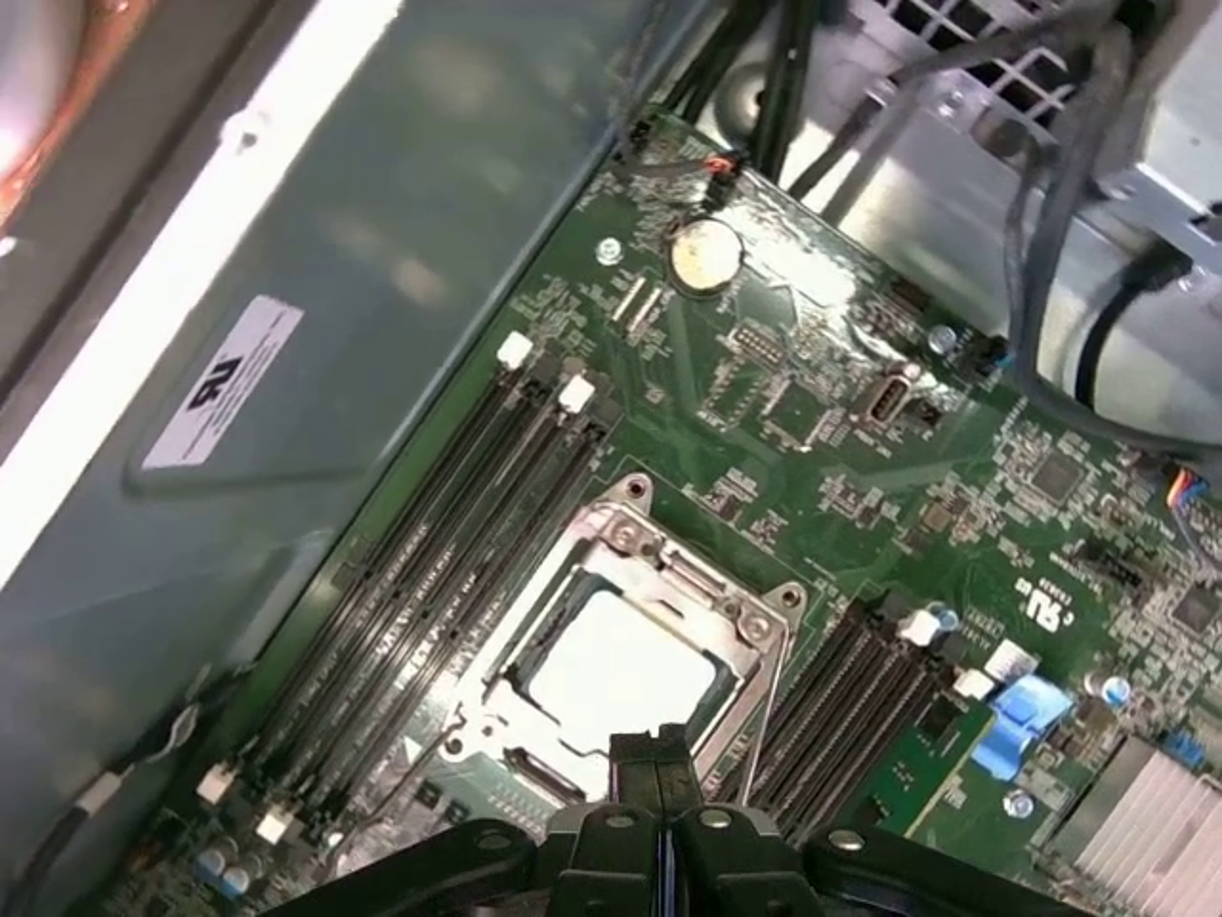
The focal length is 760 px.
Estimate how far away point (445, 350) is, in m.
0.21
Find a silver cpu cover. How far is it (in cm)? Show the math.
Position in the image: (625, 635)
Opposite edges: (543, 791), (706, 560)
Span in pixels = sqrt((706 - 543)^2 + (791 - 560)^2) = 283 px
Physical span ≈ 8.3 cm
Depth = focal length * physical span / span in pixels = 760 * 8.3 / 283 = 22.3 cm
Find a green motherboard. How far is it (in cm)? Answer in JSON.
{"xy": [829, 438], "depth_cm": 22.2}
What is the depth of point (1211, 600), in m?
0.22
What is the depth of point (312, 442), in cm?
16.0
